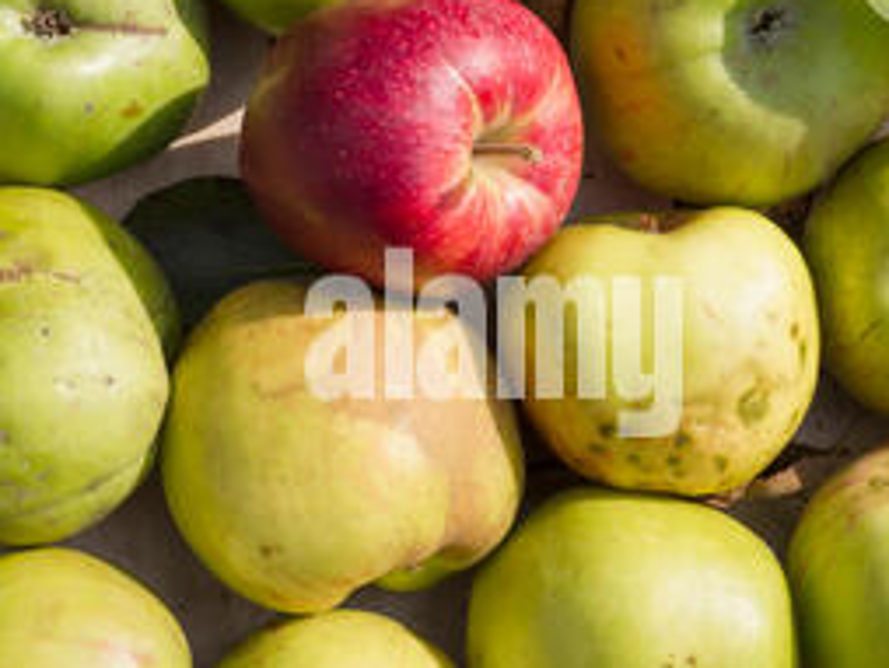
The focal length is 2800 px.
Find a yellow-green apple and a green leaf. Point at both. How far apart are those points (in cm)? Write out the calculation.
Yellow-green apple: pixel (729, 36), depth ≈ 63.7 cm
Green leaf: pixel (211, 243), depth ≈ 65.3 cm
Gap in the image plane ≈ 12.8 cm
Depth gap = 65.3 - 63.7 = 1.6 cm
Straight-line distance = √(gap in the image plane² + depth gap²) = √(12.8² + 1.6²) = 12.9 cm
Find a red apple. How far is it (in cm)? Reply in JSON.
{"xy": [414, 134], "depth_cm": 60.4}
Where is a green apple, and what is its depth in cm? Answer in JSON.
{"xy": [334, 452], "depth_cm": 60.6}
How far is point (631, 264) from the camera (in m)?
0.625
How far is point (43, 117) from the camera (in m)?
0.619
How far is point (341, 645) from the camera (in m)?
0.622
